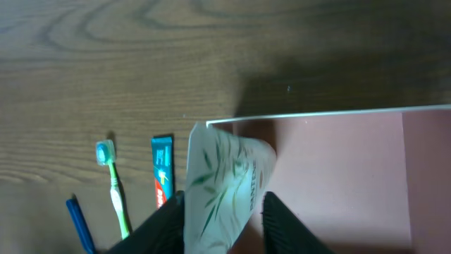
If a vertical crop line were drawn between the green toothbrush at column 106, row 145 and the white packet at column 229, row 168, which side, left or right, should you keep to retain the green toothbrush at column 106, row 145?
left

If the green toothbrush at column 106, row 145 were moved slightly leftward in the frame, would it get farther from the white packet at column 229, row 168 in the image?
yes

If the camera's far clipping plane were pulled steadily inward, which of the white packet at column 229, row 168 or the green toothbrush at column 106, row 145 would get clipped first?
the green toothbrush

